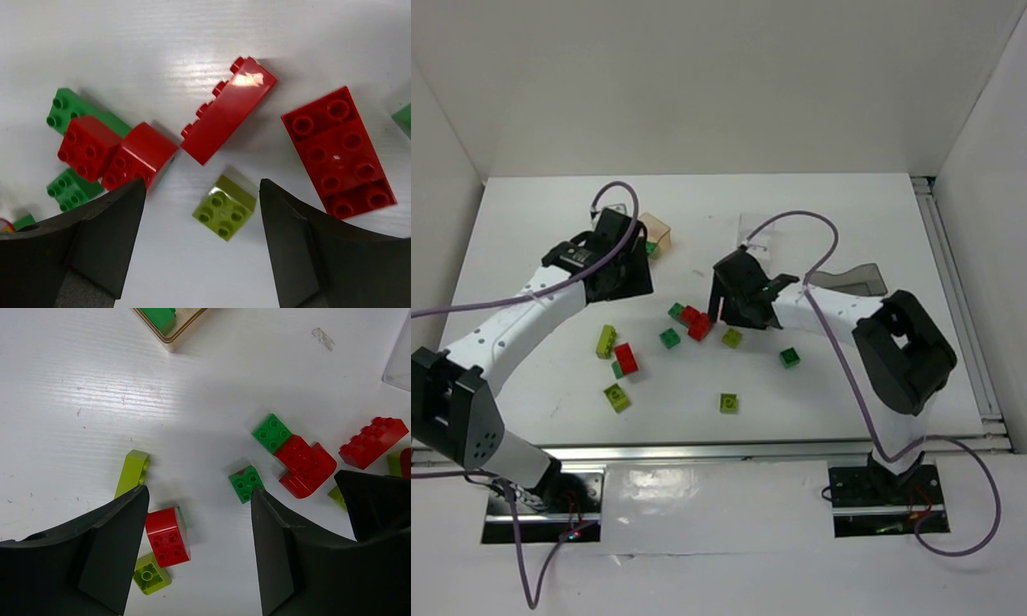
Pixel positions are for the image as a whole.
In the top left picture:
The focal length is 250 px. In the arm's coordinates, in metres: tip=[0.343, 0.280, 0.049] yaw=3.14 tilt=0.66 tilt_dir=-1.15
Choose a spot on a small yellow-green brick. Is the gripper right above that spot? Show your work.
Small yellow-green brick: pixel (224, 205)
Where the gripper would land: (218, 166)
Error right in the image ~ 0.010 m
Error up in the image ~ -0.021 m
Image right, in the arm's axes = (cos(yaw), sin(yaw)) = (cos(3.14), sin(3.14)) = (-1.000, 0.002)
Image up, in the arm's axes = (-sin(yaw), cos(yaw)) = (-0.002, -1.000)
Move = error right * image right + error up * image up = 0.010 * (-1.000, 0.002) + (-0.021) * (-0.002, -1.000) = (-0.010, 0.021) m
New position = tip + move = (0.343, 0.280) + (-0.010, 0.021) = (0.333, 0.301) m
Distance to move = sqrt((-0.010)**2 + 0.021**2) = 0.023 m
Lined up (within 0.02 m)? 0.023 >= 0.02, so no
